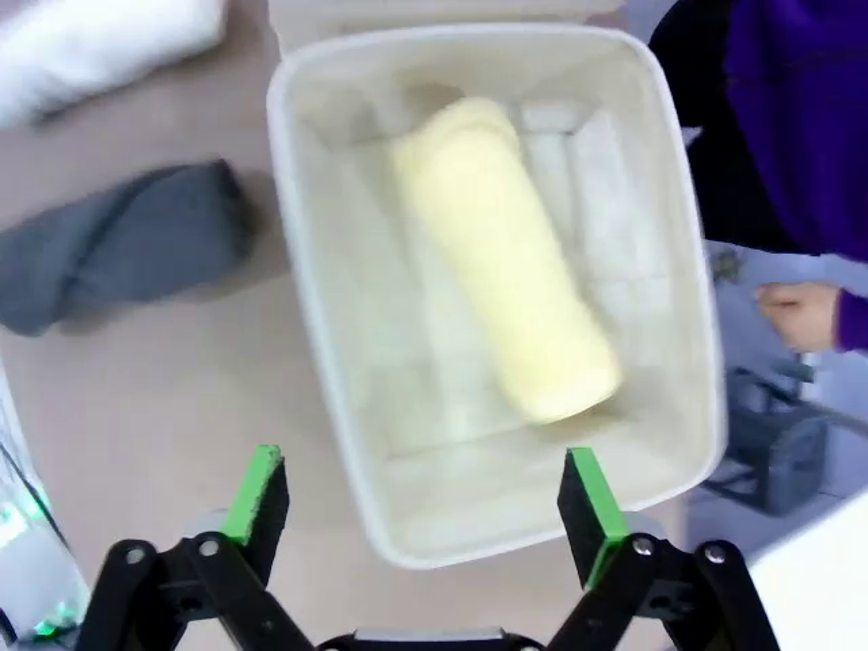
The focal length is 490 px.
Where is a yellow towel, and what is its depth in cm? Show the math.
Location: (503, 312)
Edge pixels: (458, 284), (558, 239)
Apparent size = √((558 - 458)² + (284 - 239)²) = 110 px
True size ≈ 7.0 cm
Distance from the camera = focal length · true size / apparent size = 490 · 7.0 / 110 = 31.2 cm
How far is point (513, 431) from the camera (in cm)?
37.0
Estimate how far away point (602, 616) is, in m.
0.075
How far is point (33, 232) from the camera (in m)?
0.246
